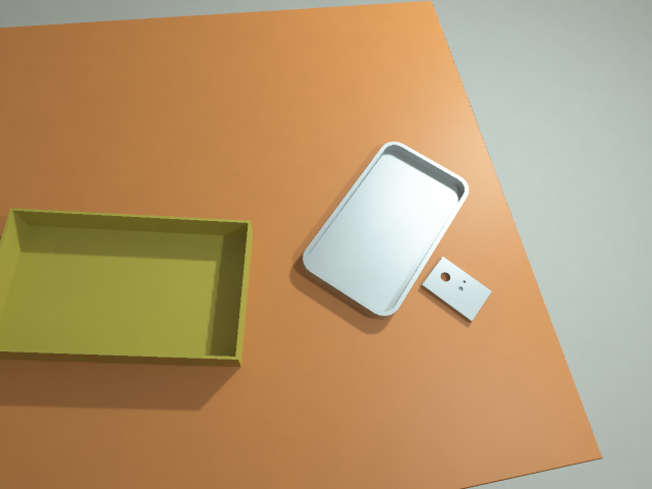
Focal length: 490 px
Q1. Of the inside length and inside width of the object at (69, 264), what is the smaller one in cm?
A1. 22.9

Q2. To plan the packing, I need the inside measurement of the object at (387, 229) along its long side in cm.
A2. 32.0

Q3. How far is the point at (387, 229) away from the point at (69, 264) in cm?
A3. 56.8

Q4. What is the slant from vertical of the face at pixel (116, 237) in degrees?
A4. 90

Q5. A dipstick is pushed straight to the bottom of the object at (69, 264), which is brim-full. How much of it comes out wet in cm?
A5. 5.7

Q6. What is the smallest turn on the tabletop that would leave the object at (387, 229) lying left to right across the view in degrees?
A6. 57

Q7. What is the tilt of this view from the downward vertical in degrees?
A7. 25

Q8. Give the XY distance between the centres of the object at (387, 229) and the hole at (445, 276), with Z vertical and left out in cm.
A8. 14.2

